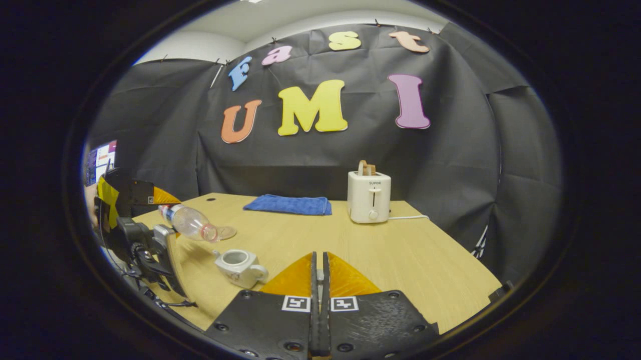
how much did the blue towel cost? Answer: i can't tell the towel's price from a photo.
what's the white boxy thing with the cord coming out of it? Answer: it's a toaster.
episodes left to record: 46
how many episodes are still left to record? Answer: 46 episodes
Compared with the spot at pixel column 355, row 98, is the spot at pixel column 266, row 281 closer to the camera? Answer yes or no. Answer: yes
camera distance: the spot at pixel column 420, row 191 less than the spot @ column 239, row 266? Answer yes or no. Answer: no
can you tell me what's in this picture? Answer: a fisheye view of a wooden table with a white toaster, a folded blue towel, a clear plastic bottle and a light-colored mug, with gripper jaws in front and colorful letters spelling "fast umi" on a black curtain behind.
How far is the spot at pixel column 364, row 206 from me, looking through this camera? Answer: Close to 18.0 inches.
